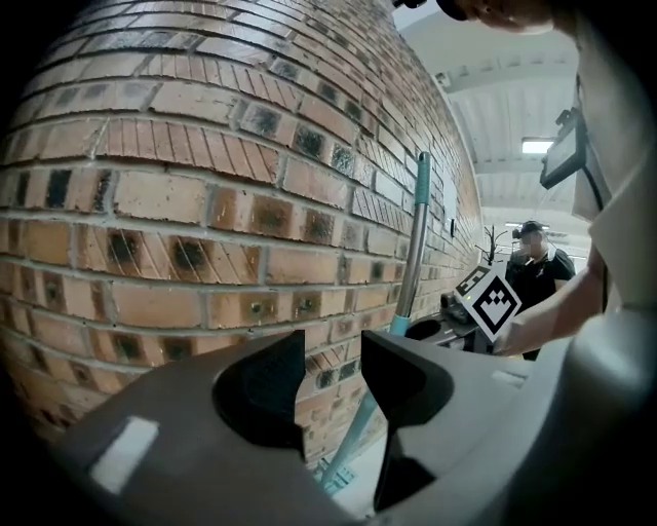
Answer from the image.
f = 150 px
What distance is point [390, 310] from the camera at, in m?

0.391 m

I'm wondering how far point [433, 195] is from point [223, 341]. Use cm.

71.9 cm

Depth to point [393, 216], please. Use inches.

13.5 in

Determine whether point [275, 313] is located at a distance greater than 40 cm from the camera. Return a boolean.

false

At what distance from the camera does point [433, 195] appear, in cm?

50.1 cm

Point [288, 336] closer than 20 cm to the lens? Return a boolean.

true

